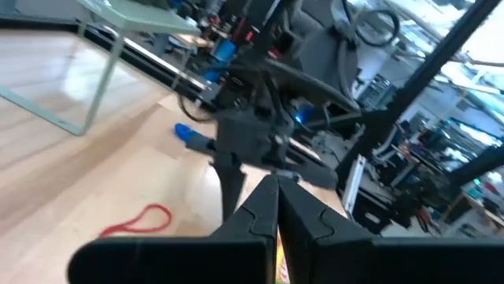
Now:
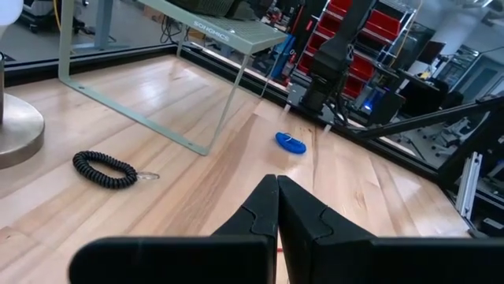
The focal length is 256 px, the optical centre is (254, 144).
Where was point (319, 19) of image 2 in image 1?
[259, 31]
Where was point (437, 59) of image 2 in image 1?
[356, 81]
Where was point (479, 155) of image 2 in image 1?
[363, 157]
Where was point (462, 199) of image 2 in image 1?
[347, 196]
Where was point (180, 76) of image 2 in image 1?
[76, 56]
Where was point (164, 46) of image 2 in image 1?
[62, 22]
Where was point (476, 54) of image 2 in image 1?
[387, 83]
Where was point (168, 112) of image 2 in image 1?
[45, 88]
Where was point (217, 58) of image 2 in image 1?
[130, 46]
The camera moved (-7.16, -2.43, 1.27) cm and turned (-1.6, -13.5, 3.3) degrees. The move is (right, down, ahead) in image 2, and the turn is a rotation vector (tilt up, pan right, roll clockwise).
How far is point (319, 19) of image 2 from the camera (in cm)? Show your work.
Same point in image 1: (259, 31)
Lens distortion: small
With the camera's turn undone = (259, 31) rotated by (1.6, 13.5, -3.3) degrees = (314, 17)
Shift in x = 314 − 319 = -5 px, too small to triangulate
Depth by eye ≈ 340.6 cm
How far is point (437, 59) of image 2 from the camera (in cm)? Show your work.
Same point in image 1: (356, 81)
Lens distortion: small
With the camera's turn undone = (356, 81) rotated by (1.6, 13.5, -3.3) degrees = (431, 56)
Shift in x = 431 − 437 = -6 px, too small to triangulate
Depth by eye ≈ 329.6 cm
